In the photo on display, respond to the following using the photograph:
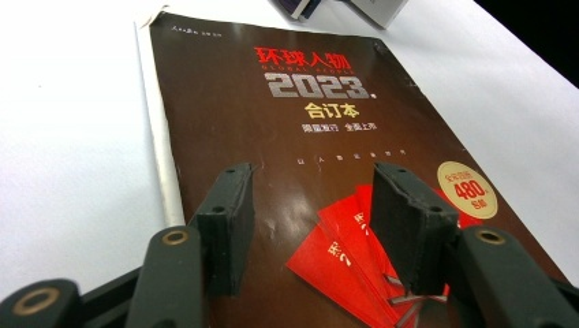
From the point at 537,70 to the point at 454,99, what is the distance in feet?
0.756

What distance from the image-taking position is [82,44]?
0.168m

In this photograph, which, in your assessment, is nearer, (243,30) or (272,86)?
(272,86)

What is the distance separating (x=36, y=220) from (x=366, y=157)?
16.1 cm

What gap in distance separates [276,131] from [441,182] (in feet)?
0.364

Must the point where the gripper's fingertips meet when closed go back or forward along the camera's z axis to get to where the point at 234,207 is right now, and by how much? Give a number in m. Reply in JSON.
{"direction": "back", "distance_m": 0.039}

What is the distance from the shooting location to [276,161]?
0.518 feet

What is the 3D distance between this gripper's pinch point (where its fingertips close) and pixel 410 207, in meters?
0.042

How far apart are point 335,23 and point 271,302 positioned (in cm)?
26.0

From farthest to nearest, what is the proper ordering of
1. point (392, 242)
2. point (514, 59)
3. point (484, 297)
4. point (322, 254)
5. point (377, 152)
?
1. point (514, 59)
2. point (377, 152)
3. point (322, 254)
4. point (392, 242)
5. point (484, 297)

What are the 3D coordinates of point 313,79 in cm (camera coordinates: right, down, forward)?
(1.7, -6.0, 21.2)

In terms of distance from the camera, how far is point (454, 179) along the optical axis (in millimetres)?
195

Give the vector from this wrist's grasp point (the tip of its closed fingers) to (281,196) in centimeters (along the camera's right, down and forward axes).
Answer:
(-1.3, 0.8, 3.3)

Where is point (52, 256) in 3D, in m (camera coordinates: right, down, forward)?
(-0.085, 0.033, 0.105)

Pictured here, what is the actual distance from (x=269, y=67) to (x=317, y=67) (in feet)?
0.131

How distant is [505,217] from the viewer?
188 millimetres

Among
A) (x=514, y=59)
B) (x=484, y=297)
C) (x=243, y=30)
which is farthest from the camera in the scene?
(x=514, y=59)

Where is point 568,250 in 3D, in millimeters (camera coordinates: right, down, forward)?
(186, 57, 195)

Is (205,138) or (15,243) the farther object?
(205,138)

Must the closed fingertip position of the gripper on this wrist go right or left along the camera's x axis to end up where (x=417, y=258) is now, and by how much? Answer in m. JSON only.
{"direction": "right", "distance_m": 0.023}

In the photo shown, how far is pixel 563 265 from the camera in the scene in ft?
0.603

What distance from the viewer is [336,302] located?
0.124 m

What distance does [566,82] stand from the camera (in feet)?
1.317

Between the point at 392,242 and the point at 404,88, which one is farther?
the point at 404,88

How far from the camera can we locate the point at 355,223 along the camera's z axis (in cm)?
15.0

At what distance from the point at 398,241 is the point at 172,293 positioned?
0.204 feet

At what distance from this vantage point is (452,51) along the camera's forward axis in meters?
0.339
